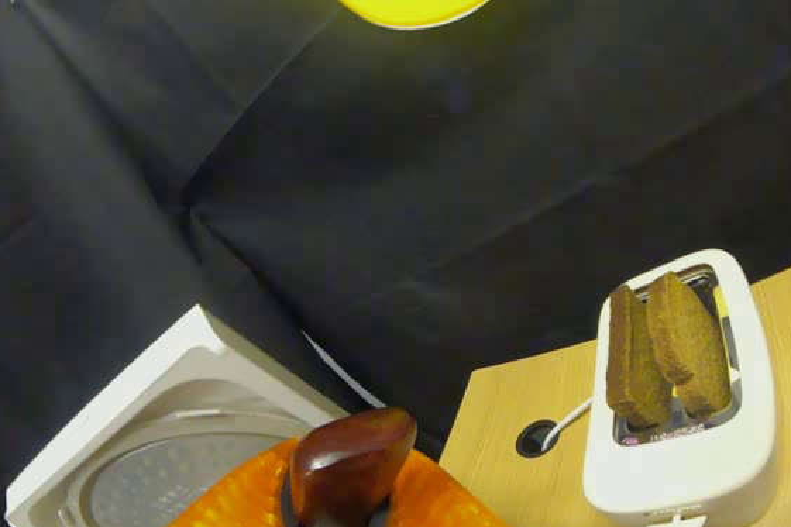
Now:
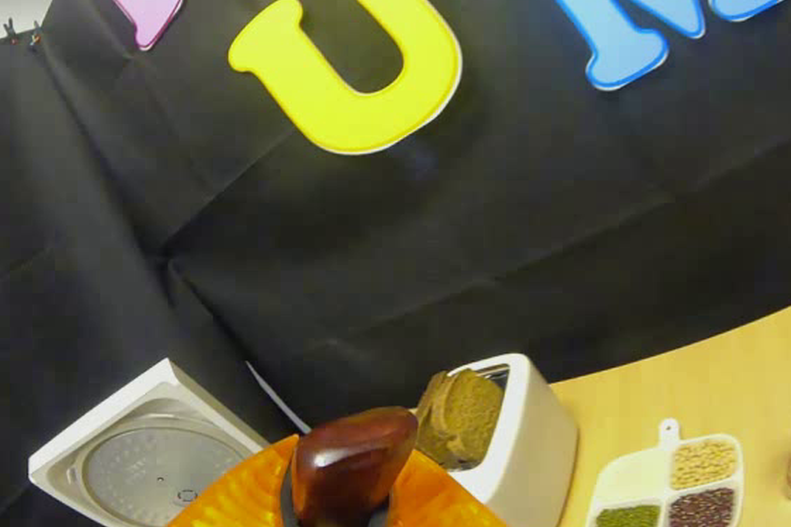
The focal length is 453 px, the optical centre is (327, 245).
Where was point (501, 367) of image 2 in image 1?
[700, 268]
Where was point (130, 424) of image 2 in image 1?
[145, 432]
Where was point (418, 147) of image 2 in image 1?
[499, 24]
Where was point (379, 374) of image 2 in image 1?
[474, 318]
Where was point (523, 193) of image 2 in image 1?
[644, 64]
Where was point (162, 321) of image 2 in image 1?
[189, 283]
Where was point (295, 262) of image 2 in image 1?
[354, 186]
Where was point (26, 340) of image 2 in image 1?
[28, 326]
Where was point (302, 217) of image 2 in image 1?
[360, 124]
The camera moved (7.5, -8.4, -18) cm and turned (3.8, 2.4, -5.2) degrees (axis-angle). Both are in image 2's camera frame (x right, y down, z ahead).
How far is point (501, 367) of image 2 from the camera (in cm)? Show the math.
Match in image 1: (700, 268)
Lens distortion: too large to triangulate
Depth ≈ 45.5 cm
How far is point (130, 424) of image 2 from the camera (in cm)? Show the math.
Match in image 1: (145, 432)
Lens distortion: too large to triangulate
Depth ≈ 37.7 cm
